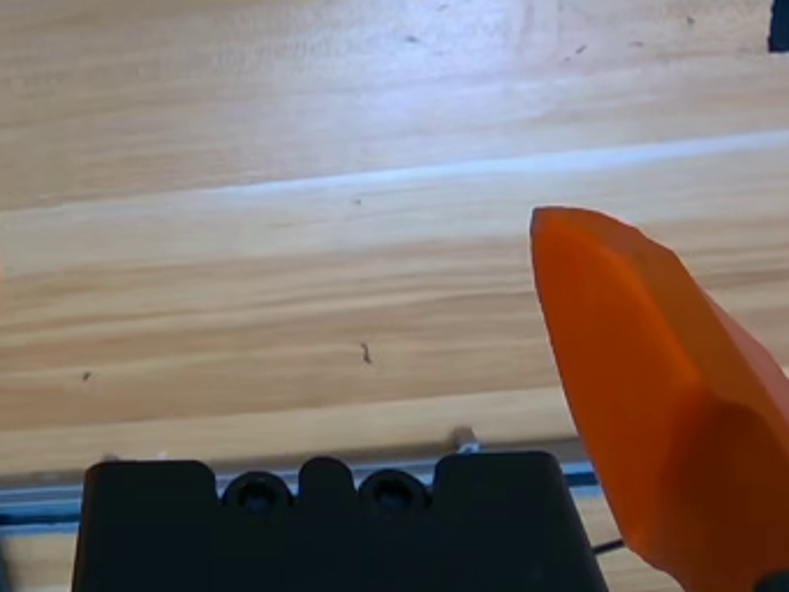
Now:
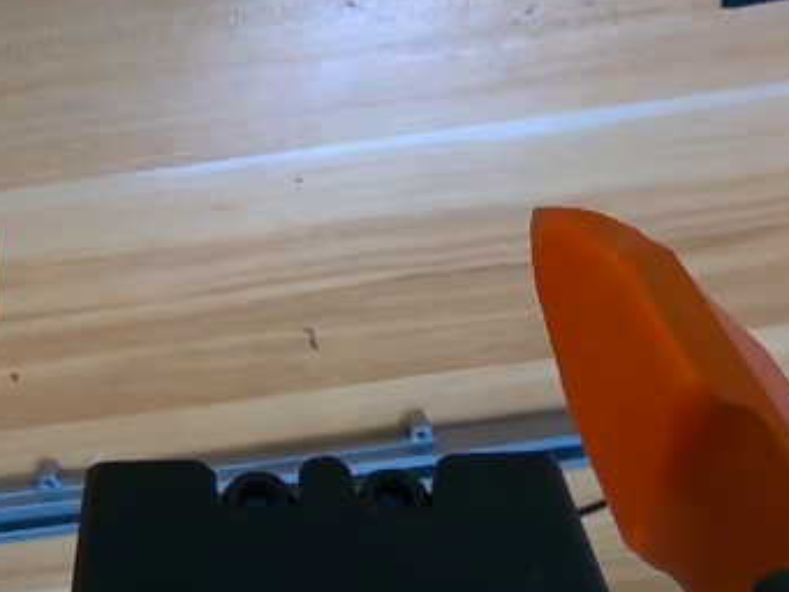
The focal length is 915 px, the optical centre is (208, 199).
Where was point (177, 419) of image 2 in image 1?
[235, 424]
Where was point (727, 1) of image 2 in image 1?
[774, 45]
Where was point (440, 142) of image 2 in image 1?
[493, 171]
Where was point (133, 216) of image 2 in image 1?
[202, 229]
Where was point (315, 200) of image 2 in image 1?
[373, 221]
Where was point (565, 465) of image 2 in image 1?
hidden
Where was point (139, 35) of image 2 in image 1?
[215, 63]
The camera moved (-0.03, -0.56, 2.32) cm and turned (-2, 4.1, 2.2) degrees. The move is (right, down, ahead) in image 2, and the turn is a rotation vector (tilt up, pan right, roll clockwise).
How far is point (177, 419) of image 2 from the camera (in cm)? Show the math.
Match in image 1: (235, 424)
Lens distortion: small
With the camera's turn undone = (235, 424) rotated by (2, -4.1, -2.2) degrees = (177, 390)
Parallax in y = 390 - 419 = -29 px
Pixels from centre = 390 - 199 = 191 px
Depth = (focal length * move down - pixels from centre * move ahead) / parallax = (915 * (-0.56) - 191 * 2.32) / (-29) = (-512.4 - 443.12) / (-29) = -955.52 / (-29) = 32.9 cm
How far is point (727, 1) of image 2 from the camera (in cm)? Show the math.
Match in image 1: (774, 45)
Lens distortion: too large to triangulate
Depth by eye ~ 27.6 cm
